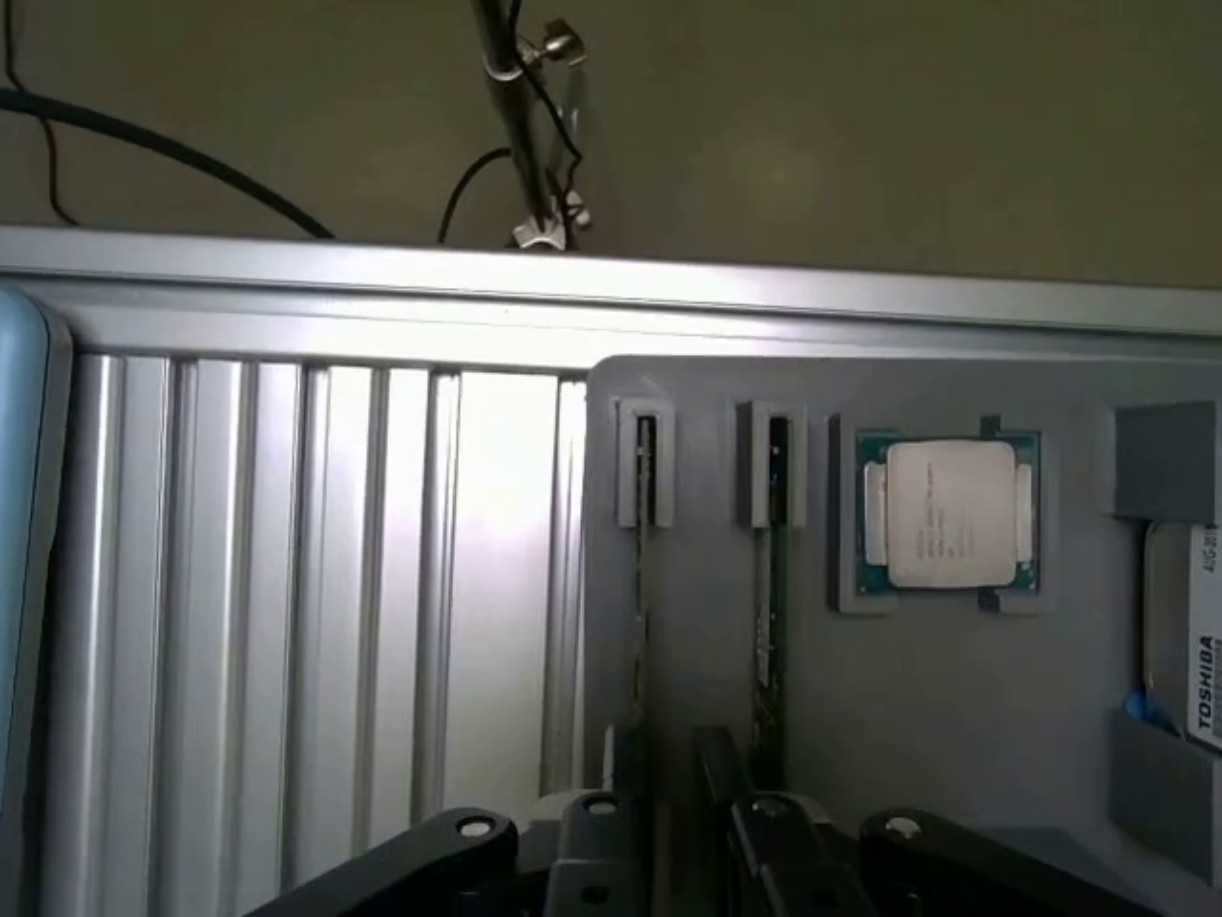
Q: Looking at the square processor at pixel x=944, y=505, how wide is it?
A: 5.2 centimeters
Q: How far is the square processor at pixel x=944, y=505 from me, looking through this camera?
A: 21.2 centimeters
